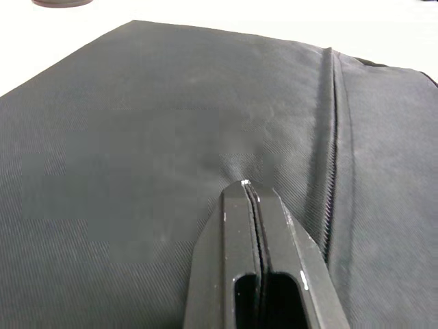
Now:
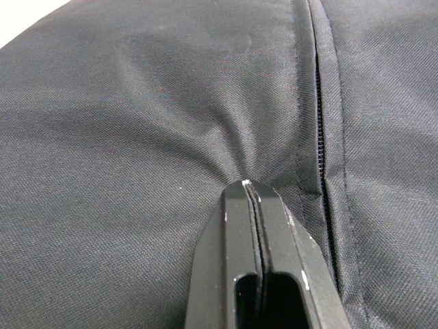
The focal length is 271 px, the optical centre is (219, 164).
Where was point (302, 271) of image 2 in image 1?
on the gripper
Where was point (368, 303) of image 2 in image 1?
out of view
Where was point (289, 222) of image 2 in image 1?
on the gripper
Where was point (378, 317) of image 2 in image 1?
out of view
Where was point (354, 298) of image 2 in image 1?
out of view
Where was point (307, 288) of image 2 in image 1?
on the gripper
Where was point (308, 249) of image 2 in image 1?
on the gripper
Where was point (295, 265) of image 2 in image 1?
on the gripper
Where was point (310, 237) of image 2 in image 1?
on the gripper
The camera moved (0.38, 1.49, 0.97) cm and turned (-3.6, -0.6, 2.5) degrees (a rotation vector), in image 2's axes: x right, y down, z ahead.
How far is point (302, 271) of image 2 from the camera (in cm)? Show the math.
Same point in image 1: it moves with the camera, so can't triangulate
Depth ≈ 5.9 cm
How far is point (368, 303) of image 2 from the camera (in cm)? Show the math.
Same point in image 1: out of view, so can't triangulate
Depth ≈ 7.5 cm
